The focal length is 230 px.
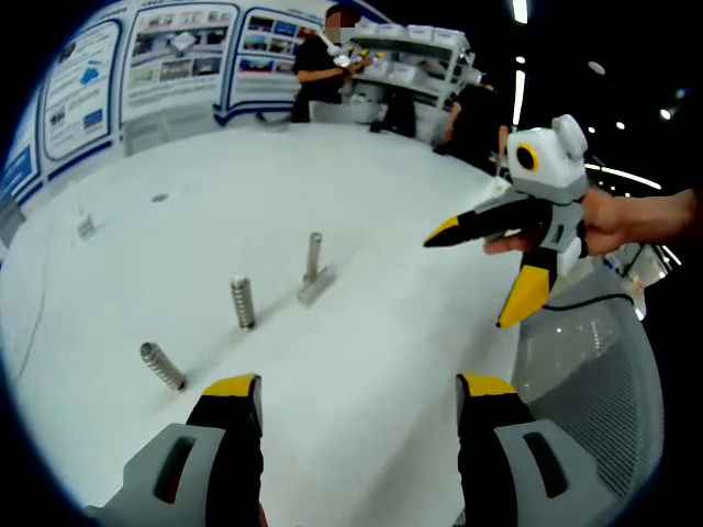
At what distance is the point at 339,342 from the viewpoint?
0.200m

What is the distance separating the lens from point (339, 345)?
197mm

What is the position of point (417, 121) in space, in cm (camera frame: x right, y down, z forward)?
(61.9, -145.9, 191.8)

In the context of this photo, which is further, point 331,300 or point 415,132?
point 415,132

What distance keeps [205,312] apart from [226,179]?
32.9 cm

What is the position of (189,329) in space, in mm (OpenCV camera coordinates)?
(-150, 55, 167)

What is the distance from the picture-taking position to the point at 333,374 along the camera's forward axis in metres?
0.175

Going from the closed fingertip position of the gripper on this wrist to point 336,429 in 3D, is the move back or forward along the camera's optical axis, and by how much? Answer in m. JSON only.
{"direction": "forward", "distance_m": 0.025}

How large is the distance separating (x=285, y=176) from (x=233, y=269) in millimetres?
291

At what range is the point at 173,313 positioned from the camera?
0.172 meters

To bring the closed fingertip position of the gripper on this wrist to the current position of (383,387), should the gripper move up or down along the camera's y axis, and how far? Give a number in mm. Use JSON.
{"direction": "down", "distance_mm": 40}

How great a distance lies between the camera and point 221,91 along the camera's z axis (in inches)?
52.43

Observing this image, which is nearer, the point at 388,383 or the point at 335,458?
the point at 335,458

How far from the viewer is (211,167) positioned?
1.426ft

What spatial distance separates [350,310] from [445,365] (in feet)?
0.359

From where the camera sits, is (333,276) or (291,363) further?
(333,276)

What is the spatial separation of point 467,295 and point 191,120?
1118mm

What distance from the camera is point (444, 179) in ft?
2.427

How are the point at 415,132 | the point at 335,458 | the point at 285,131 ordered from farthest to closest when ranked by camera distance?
the point at 415,132
the point at 285,131
the point at 335,458

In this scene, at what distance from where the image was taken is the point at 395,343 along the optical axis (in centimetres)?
21.1

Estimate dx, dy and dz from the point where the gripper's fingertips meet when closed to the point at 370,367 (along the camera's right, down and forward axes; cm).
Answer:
(1.0, 2.6, 7.1)

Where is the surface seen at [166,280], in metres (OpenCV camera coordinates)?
(-0.209, 0.013, 0.195)

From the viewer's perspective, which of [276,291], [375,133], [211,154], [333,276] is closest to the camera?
[276,291]

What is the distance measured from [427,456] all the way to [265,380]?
0.142 meters

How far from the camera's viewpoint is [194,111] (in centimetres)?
63.1

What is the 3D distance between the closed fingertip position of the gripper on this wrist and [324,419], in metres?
0.066

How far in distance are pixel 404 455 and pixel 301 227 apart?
11.63 inches
